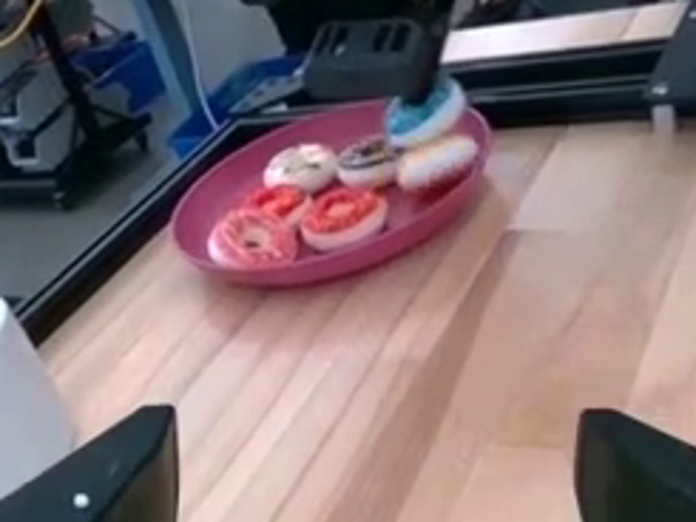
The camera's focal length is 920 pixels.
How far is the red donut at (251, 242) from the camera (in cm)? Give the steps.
True size: about 5.1 cm
Edge pixels: (208, 238), (296, 238)
Size in the image = 296 - 208 = 88 px
Distance = focal length * true size / size in the image = 920 * 5.1 / 88 = 53.3 cm
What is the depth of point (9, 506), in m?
0.080
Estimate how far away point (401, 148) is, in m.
0.546
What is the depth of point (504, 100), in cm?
58.4
